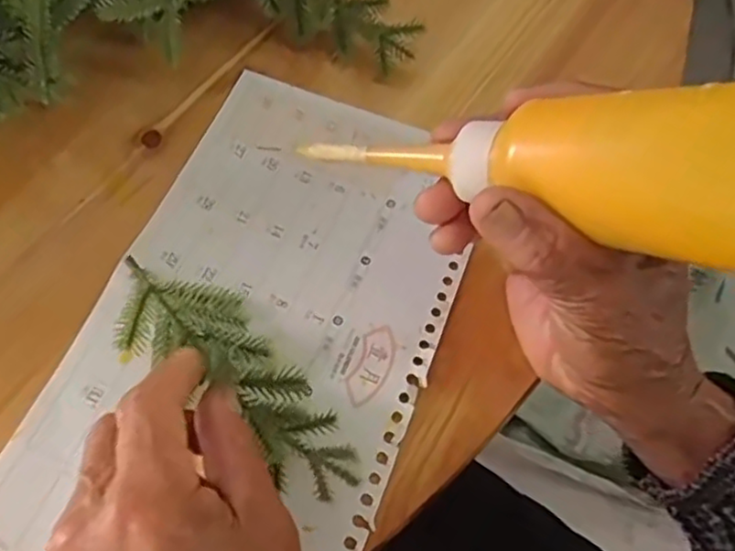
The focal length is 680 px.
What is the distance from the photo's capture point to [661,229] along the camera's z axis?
21.1 cm

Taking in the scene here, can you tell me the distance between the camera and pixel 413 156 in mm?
265

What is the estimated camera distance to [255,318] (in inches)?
11.33

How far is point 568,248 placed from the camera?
224 millimetres

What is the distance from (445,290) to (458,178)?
6.7 centimetres

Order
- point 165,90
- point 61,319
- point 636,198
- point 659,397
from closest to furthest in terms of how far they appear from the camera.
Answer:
point 636,198
point 659,397
point 61,319
point 165,90

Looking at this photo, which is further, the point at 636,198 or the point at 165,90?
the point at 165,90

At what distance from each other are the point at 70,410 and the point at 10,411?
0.086 feet

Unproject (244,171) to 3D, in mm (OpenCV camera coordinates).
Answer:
(-59, -50, 323)

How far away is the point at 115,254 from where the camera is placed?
0.31 m

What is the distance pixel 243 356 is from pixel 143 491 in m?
0.10

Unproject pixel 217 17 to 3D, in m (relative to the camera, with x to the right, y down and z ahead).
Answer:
(-0.082, -0.142, 0.370)

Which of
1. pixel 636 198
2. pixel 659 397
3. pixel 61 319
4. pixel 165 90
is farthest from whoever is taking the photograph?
pixel 165 90

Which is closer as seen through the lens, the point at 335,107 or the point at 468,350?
the point at 468,350

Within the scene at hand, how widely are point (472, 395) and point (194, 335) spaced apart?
116 millimetres

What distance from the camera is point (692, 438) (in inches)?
10.55

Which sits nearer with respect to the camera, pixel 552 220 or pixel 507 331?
pixel 552 220

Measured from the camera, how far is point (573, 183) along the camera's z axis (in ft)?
0.71

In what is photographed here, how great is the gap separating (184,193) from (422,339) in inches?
5.04

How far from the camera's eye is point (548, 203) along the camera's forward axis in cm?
22.3

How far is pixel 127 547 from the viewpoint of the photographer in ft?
0.58

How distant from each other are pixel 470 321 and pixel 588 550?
282 mm

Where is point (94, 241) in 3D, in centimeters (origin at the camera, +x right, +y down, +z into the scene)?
(-12.5, -1.6, 30.5)
